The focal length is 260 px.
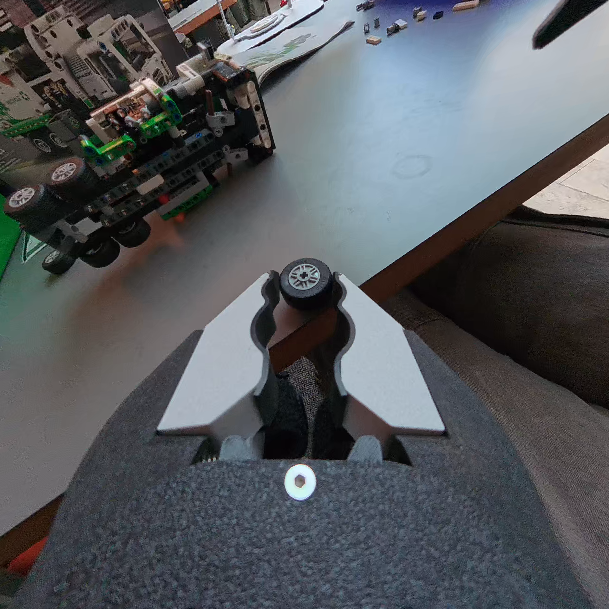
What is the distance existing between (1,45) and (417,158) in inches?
21.37

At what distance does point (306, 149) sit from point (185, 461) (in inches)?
10.40

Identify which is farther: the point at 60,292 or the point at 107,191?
the point at 60,292

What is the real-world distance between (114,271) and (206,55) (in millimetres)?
204

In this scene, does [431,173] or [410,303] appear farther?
[410,303]

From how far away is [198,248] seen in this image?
0.726 ft

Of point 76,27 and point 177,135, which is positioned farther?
point 76,27

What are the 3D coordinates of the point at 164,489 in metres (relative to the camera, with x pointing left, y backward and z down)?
(0.027, -0.049, 0.035)

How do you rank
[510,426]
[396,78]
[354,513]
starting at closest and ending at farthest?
[354,513] < [510,426] < [396,78]

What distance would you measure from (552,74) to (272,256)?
24.1 cm

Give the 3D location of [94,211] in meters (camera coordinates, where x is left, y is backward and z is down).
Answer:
(0.168, -0.205, -0.075)

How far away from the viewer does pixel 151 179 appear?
21.2 centimetres

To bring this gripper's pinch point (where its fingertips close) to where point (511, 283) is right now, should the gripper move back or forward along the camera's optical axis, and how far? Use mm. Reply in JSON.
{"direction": "forward", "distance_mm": 97}

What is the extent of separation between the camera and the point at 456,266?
0.29 meters

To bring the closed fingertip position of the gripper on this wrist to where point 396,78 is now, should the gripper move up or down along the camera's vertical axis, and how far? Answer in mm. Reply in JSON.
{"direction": "up", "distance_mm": 211}

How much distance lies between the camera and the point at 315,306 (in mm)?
144

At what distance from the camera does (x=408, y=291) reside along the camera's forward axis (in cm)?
31.8

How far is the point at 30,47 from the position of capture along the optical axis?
34.2 cm

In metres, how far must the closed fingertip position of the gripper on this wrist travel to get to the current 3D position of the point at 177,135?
0.16

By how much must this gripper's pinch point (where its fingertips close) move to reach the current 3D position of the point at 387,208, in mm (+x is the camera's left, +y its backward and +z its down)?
(-56, -19, -50)

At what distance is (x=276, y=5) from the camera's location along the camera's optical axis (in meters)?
3.47

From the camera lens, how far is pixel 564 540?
0.515ft

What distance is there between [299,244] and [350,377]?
0.413 ft

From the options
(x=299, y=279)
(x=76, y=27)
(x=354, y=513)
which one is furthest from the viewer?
(x=76, y=27)

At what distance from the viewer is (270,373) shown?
7.8 centimetres

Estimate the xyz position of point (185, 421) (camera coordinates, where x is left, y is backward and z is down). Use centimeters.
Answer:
(3.0, -6.4, 2.9)

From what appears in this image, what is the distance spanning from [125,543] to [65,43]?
23.28 inches
